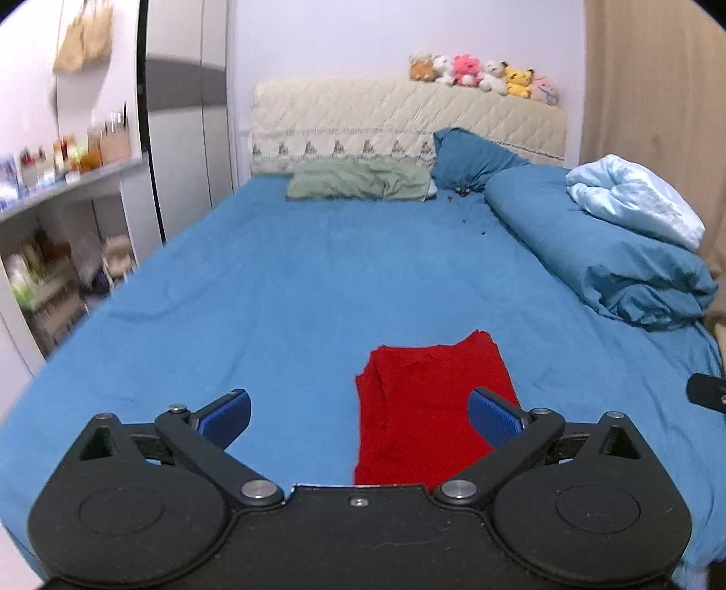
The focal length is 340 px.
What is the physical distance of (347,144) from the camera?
5.682 ft

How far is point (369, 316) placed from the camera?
0.696 meters

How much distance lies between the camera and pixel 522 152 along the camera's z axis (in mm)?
1699

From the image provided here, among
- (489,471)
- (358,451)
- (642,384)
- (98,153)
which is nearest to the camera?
(489,471)

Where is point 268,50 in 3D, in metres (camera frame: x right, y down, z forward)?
(-0.560, -1.590, 1.491)

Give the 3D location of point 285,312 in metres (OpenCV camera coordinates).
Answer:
(-0.163, -0.010, 0.702)

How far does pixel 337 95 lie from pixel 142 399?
1812 millimetres

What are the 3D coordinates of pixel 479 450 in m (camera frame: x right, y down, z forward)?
(0.152, 0.173, 0.394)

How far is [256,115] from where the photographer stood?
65.72 inches

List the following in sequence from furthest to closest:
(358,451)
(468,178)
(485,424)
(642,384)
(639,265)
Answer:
(468,178), (639,265), (642,384), (358,451), (485,424)

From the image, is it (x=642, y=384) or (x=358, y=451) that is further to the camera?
(x=642, y=384)

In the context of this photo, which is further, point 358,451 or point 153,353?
point 153,353

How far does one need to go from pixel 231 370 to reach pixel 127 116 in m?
1.098

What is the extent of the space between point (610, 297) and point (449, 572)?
2.946 ft

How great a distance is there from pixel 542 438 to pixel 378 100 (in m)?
1.978

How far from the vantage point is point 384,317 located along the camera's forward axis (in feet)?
2.273

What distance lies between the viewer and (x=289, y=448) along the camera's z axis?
1.394 ft

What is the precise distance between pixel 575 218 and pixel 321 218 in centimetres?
88.1

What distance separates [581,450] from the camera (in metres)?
0.070

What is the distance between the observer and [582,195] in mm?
831

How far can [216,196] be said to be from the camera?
173.0 centimetres

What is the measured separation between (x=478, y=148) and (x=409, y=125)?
40.2cm

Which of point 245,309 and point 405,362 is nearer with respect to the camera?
point 405,362
